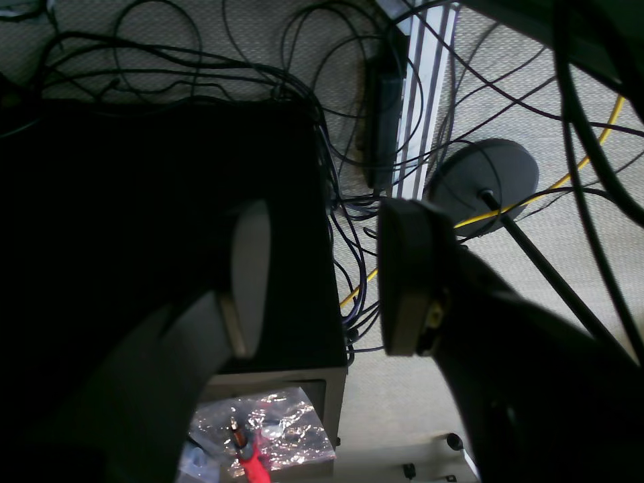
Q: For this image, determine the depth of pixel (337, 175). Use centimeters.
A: 70.2 cm
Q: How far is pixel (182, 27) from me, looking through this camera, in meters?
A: 0.555 m
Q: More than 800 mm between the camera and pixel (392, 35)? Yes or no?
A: no
